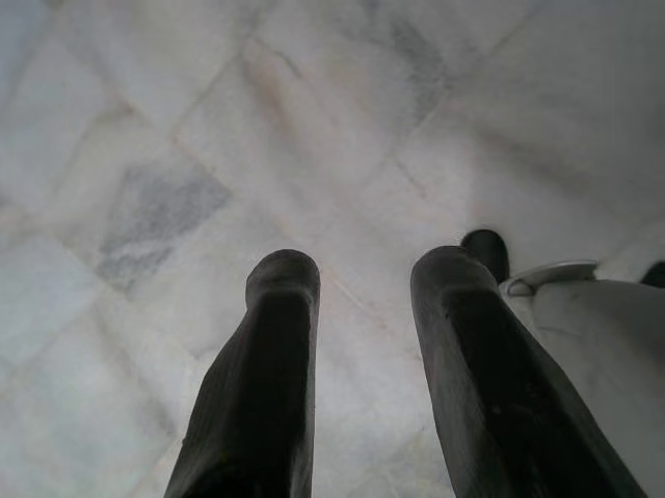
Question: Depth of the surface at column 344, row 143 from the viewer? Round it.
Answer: I'd estimate 0.60 m.

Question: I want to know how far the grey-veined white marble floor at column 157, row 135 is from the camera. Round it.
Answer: The depth is 0.63 m.

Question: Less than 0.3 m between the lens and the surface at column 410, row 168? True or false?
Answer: false

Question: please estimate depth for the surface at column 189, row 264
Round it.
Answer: 0.64 m from the camera.

